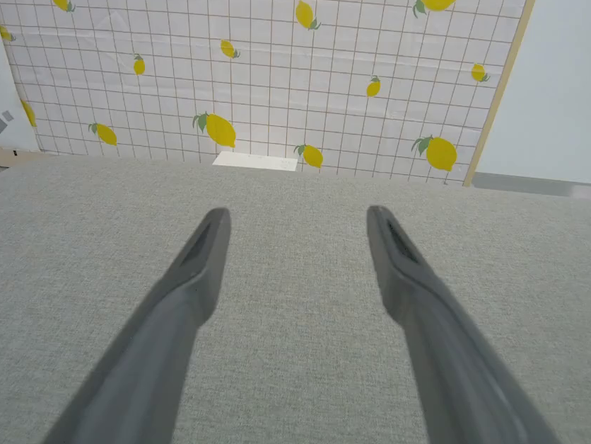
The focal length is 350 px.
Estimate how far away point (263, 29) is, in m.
0.749
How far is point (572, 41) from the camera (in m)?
0.825
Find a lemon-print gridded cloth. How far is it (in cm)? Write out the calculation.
Position in the image: (256, 40)
Opposite edges: (4, 41), (498, 79)
Apparent span = √((498 - 4)² + (79 - 41)²) = 495 px
True span ≈ 114.3 cm
Distance from the camera = focal length × true span / apparent span = 350 × 114.3 / 495 = 80.8 cm
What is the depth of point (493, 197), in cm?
38.7
